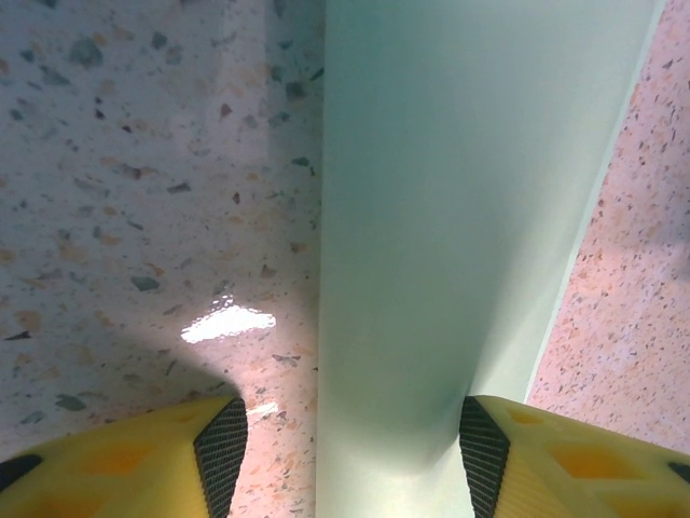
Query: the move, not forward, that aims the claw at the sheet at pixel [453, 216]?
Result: Right 2.2 cm / up 4.0 cm.
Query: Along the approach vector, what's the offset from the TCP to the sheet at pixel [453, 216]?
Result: 1.7 cm.
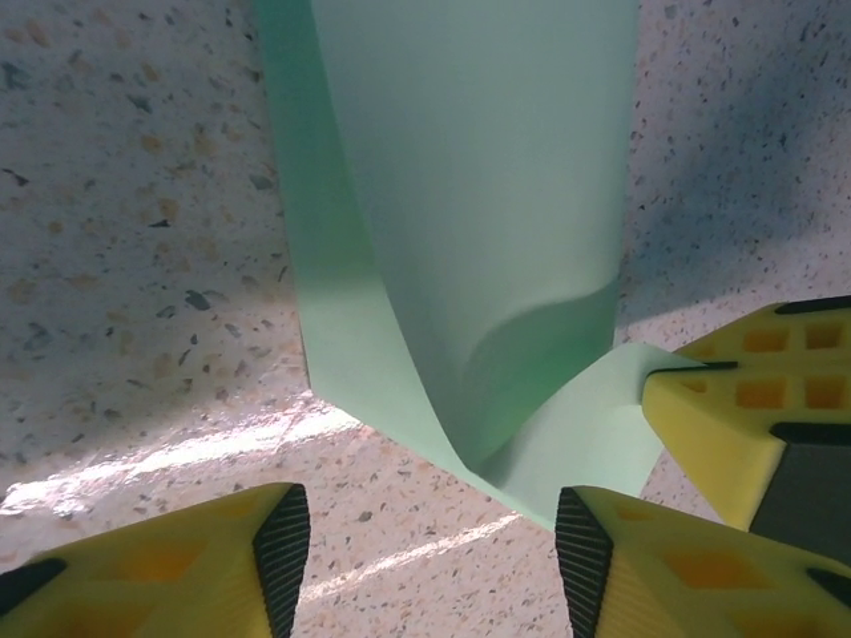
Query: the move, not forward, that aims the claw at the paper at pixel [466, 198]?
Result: Right 0.7 cm / up 4.3 cm.
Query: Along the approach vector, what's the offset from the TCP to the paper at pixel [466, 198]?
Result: 5.3 cm.
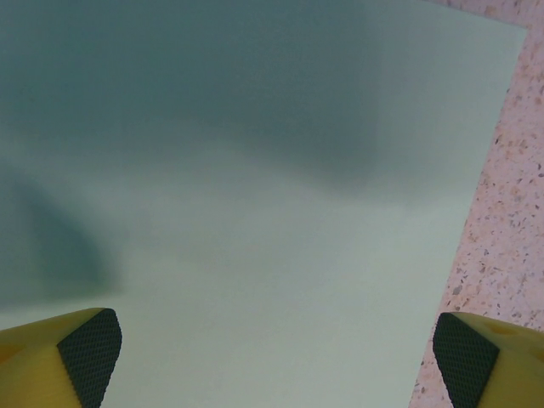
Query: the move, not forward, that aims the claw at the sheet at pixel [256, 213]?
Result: Left 0.7 cm / up 2.0 cm.
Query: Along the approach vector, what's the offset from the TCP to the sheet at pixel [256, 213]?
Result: 2.8 cm.
